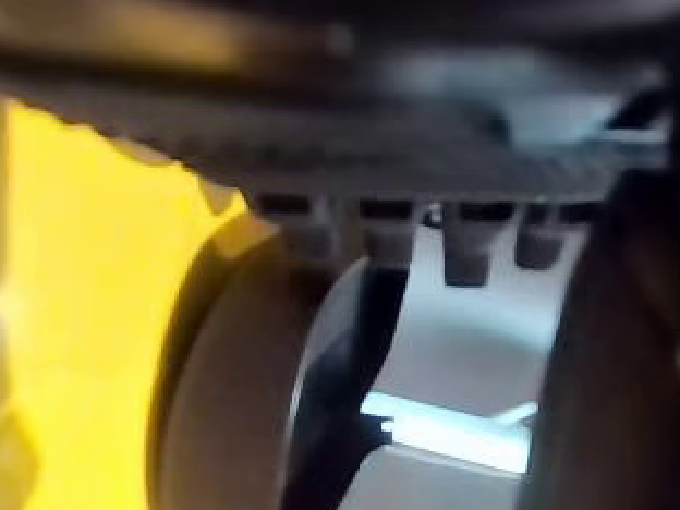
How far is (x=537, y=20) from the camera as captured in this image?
0.160ft

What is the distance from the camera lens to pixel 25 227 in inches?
5.10

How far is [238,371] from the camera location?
18.6cm

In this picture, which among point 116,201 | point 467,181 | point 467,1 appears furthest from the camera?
point 116,201

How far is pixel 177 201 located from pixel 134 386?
0.166 ft

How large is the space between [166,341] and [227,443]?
0.111ft

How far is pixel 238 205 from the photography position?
22.3 centimetres

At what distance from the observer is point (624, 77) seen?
2.00 inches

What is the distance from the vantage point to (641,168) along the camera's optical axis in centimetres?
5.6

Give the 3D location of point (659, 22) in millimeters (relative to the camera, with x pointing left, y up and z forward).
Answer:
(-23, 17, 47)

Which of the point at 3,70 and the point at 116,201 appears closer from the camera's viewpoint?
the point at 3,70

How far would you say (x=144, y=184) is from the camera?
0.167m

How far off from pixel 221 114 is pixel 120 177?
103 mm

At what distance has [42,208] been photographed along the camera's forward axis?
0.133 m

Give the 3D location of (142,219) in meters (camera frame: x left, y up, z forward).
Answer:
(0.047, 0.008, 0.169)

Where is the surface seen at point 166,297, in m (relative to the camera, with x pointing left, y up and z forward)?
(0.047, -0.012, 0.187)

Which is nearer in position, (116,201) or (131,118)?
(131,118)

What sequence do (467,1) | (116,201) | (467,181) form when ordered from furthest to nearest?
(116,201)
(467,181)
(467,1)

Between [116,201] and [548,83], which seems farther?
[116,201]

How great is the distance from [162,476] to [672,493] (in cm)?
18.1

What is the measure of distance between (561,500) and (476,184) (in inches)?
1.39

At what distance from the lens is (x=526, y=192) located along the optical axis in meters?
0.075

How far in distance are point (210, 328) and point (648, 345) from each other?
157 mm
